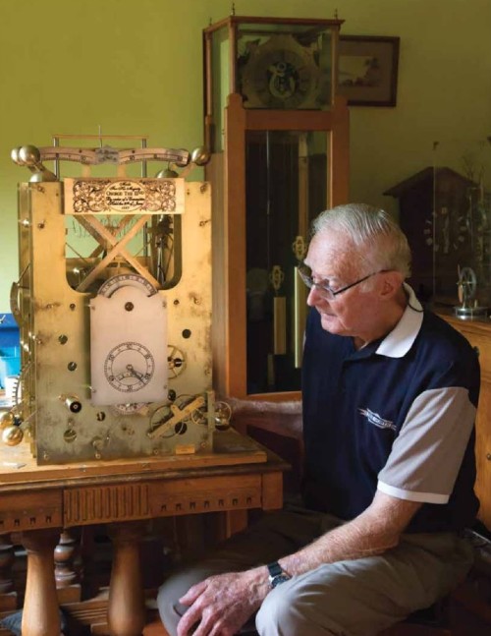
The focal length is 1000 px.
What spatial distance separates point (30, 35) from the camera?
10.4ft

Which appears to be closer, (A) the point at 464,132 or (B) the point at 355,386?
(B) the point at 355,386

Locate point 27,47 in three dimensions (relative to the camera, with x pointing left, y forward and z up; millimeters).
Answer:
(689, 3168, 852)

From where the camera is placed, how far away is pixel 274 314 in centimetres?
309

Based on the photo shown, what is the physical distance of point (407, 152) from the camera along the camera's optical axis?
11.8ft

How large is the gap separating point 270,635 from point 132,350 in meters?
0.66

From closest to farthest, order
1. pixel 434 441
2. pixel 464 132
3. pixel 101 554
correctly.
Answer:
pixel 434 441, pixel 101 554, pixel 464 132

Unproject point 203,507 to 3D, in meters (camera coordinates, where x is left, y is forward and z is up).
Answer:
(0.09, 2.13, -0.40)

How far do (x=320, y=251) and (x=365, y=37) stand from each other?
5.17 feet

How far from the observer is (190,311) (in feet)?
7.22

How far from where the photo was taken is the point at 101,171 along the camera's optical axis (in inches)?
128

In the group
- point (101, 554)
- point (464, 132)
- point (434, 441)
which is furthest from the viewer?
point (464, 132)

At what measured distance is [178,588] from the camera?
211cm

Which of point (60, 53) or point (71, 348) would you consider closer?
point (71, 348)

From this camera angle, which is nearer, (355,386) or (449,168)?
(355,386)

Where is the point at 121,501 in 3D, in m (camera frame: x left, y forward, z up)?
(0.26, 2.08, -0.38)

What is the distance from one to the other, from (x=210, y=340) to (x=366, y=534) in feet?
1.81

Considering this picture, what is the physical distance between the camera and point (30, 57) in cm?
317

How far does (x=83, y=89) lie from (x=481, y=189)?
1.42 m

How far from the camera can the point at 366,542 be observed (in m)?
1.96

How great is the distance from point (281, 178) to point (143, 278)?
40.0 inches

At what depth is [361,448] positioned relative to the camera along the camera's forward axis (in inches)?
85.1

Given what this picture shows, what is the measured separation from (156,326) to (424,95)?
184 centimetres
